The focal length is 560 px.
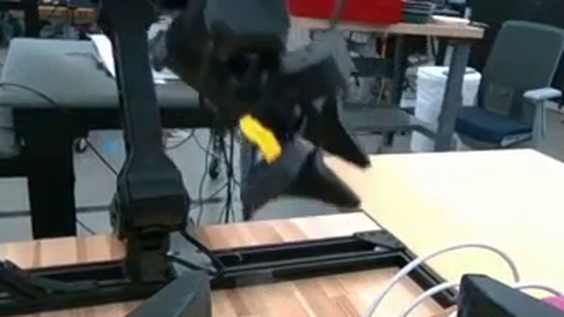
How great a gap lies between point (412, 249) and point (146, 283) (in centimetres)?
42.4

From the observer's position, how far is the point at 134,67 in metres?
0.673

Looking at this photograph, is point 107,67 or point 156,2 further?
point 107,67

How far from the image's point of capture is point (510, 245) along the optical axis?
36.53 inches

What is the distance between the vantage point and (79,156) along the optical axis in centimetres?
94.5

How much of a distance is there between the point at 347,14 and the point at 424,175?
62.54 inches

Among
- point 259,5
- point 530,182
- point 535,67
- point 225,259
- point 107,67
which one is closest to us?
point 259,5

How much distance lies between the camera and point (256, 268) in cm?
75.1

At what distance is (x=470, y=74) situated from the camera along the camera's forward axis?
136.49 inches

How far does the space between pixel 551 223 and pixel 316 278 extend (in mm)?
536

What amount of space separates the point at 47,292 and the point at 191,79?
13.48 inches

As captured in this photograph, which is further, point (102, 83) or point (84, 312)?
point (102, 83)

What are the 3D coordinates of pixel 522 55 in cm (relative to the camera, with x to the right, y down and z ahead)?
(140.7, -59.8, 328.8)

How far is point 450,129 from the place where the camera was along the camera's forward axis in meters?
3.201

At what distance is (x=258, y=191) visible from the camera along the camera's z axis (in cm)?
44.0

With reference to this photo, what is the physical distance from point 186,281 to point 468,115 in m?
3.418

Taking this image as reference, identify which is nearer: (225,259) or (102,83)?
(225,259)

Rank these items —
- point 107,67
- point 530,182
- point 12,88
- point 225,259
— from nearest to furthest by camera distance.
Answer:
point 225,259 < point 12,88 < point 107,67 < point 530,182

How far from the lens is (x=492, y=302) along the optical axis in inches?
3.53

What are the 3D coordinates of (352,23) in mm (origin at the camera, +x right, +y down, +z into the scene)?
(335, -639, 2702)

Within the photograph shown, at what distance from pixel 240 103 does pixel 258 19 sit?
0.082m

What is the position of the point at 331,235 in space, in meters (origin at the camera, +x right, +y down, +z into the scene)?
(0.079, 0.124, 0.880)

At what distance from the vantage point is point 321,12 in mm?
2531
